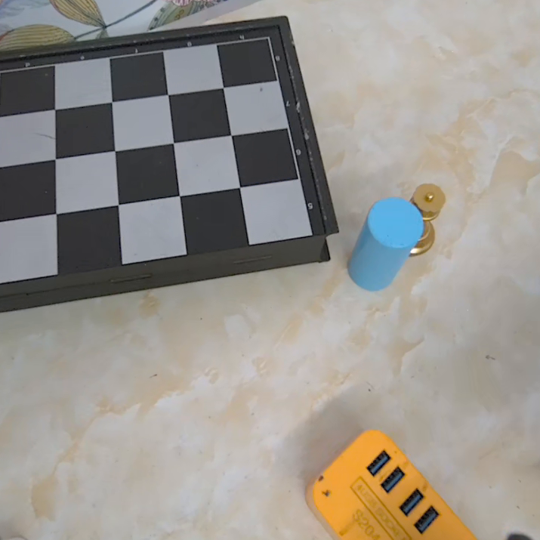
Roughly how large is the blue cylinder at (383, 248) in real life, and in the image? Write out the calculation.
True span ~ 5.8 cm
Edges: (365, 288), (406, 200)
Apparent span = sqrt((406 - 365)**2 + (288 - 200)**2) = 97 px
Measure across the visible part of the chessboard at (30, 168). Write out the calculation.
True span ~ 16.2 cm
Edges: (12, 53), (51, 302)
Apparent span = sqrt((51 - 12)**2 + (302 - 53)**2) = 252 px
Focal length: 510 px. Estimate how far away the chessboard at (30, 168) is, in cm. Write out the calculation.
Depth = focal length * true span / apparent span = 510 * 16.2 / 252 = 32.8 cm
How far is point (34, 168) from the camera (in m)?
0.304
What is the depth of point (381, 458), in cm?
25.1
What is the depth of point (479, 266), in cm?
32.2
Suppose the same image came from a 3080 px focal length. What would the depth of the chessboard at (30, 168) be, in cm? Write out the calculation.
Depth = focal length * true span / apparent span = 3080 * 16.2 / 252 = 198.0 cm
